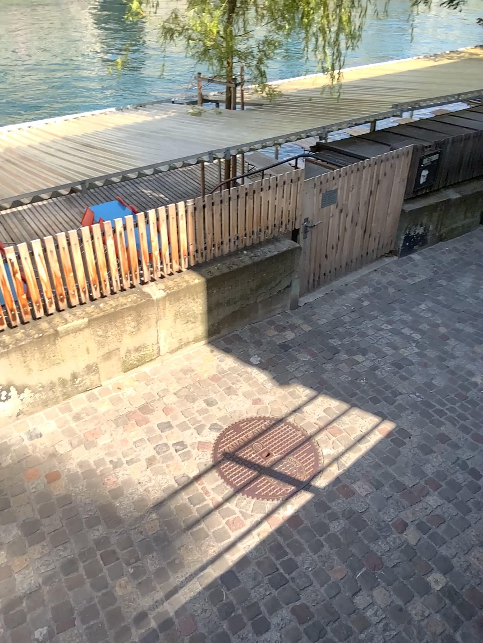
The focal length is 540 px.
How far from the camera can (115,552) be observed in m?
2.95

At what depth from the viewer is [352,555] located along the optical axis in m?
2.97

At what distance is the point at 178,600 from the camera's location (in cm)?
274

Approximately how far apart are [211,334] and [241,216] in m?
1.04

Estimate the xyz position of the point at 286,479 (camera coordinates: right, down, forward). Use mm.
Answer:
(283, 1026, 3424)

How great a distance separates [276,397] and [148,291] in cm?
125

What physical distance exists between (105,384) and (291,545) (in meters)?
1.85

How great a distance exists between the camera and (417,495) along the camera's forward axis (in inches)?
132

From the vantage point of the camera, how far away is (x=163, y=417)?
12.6 ft

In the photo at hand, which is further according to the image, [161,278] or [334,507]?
[161,278]

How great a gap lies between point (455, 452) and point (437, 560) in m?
0.91

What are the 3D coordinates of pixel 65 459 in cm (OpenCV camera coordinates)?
(-115, 91, 348)

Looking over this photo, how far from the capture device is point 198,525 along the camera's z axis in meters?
3.11

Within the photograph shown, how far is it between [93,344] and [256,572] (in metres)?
1.89

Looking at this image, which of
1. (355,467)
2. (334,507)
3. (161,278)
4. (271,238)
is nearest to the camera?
(334,507)

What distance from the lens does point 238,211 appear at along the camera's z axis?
4273 mm

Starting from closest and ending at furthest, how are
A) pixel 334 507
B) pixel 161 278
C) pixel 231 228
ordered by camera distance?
pixel 334 507 → pixel 161 278 → pixel 231 228

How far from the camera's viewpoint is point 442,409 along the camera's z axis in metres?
4.02

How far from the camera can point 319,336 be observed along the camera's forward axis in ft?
15.7

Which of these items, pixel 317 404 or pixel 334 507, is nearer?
pixel 334 507

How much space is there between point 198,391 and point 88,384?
827 mm

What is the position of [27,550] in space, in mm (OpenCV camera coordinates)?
(-1181, 1268, 2941)
